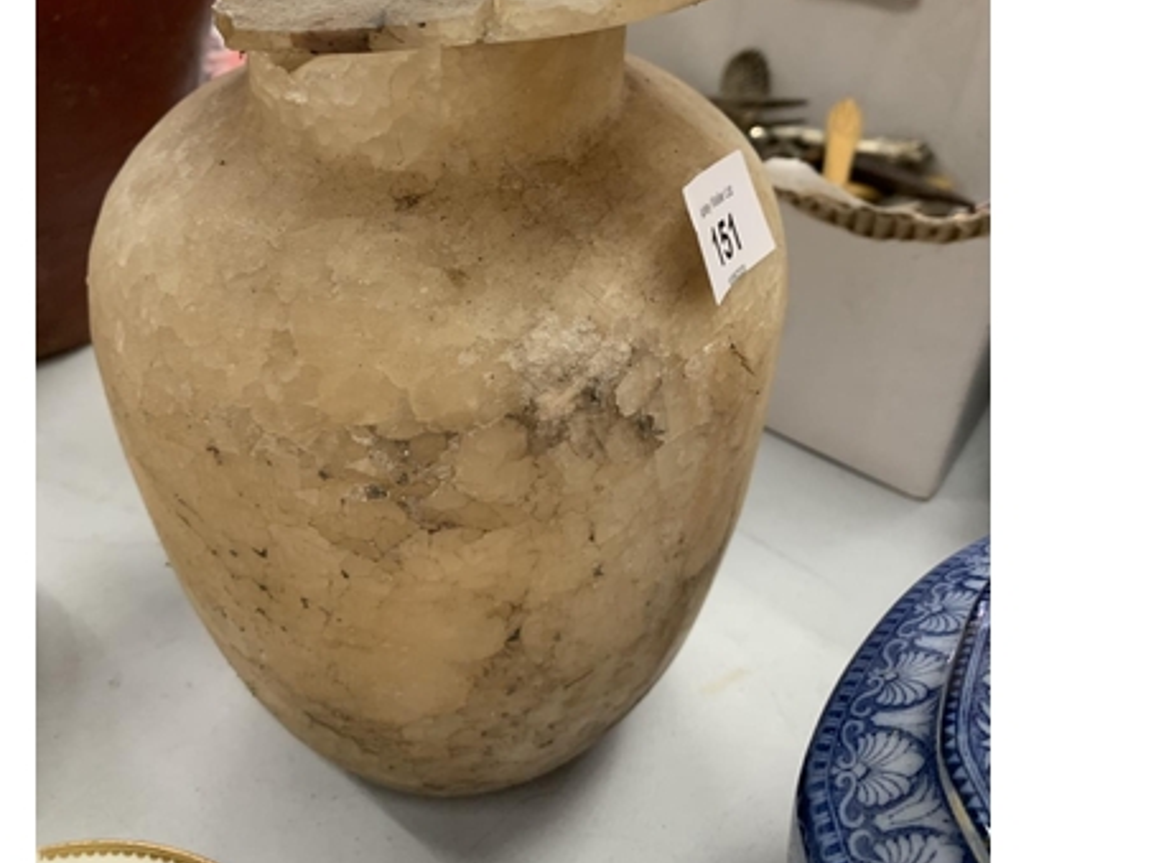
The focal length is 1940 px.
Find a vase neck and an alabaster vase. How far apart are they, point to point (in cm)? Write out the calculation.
Vase neck: pixel (439, 105), depth ≈ 51.7 cm
Alabaster vase: pixel (431, 286), depth ≈ 50.5 cm
Gap across the image ≈ 4.8 cm
Depth gap = 51.7 - 50.5 = 1.2 cm
Distance = √(gap across the image² + depth gap²) = √(4.8² + 1.2²) = 4.9 cm
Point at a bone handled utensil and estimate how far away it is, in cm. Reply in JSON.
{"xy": [841, 141], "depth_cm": 81.4}
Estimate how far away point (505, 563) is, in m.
0.524
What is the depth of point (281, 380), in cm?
50.6
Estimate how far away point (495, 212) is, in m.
0.519
